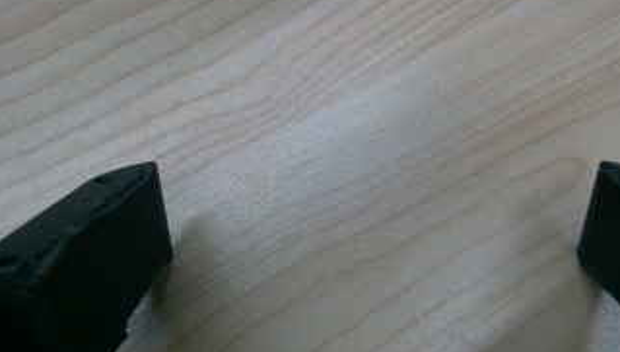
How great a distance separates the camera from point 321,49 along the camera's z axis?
0.394 ft

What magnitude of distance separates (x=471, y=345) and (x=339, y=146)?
0.055 m

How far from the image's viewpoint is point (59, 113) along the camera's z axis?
0.384 feet

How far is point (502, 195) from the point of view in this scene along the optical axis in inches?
3.90

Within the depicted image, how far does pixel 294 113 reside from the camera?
112 millimetres

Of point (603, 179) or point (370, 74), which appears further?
point (370, 74)

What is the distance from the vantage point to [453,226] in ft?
0.318

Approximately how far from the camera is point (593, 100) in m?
0.108

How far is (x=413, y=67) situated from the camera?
0.116 metres

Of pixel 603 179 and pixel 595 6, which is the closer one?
pixel 603 179

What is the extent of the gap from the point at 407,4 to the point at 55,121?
0.102 metres

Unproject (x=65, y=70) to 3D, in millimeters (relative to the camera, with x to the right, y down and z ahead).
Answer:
(-67, -29, 123)

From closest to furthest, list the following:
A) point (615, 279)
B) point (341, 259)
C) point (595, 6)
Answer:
point (615, 279), point (341, 259), point (595, 6)

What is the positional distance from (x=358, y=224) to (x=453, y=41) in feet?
0.201

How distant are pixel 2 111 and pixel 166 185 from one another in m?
0.051

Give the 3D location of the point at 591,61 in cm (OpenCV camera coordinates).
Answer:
(8.0, -3.3, 11.3)

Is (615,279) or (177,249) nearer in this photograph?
(615,279)

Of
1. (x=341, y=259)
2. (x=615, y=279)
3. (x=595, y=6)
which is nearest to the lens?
(x=615, y=279)

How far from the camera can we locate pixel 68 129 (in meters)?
0.115

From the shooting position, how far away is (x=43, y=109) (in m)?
0.118

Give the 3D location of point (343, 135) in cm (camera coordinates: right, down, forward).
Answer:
(0.9, -1.0, 10.9)

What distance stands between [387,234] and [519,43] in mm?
69

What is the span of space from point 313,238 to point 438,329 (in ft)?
0.112
